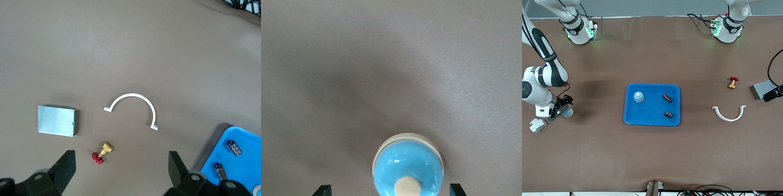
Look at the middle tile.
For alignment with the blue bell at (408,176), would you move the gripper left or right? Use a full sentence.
The side of the gripper that the blue bell at (408,176) is on is the right.
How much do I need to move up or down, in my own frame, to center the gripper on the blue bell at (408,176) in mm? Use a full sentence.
In the gripper's frame, the blue bell at (408,176) sits relative to its pointing line, up or down, at 16 mm up.
